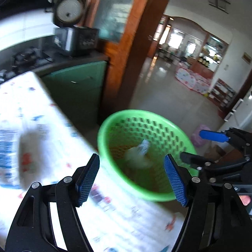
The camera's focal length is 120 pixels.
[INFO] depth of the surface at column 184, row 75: 299.1 cm
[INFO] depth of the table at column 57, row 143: 20.5 cm
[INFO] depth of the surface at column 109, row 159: 20.9 cm
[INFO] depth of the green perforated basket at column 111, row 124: 29.6 cm
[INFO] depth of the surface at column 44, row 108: 25.4 cm
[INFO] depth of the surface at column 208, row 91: 306.3 cm
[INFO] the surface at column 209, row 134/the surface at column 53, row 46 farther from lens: the surface at column 53, row 46
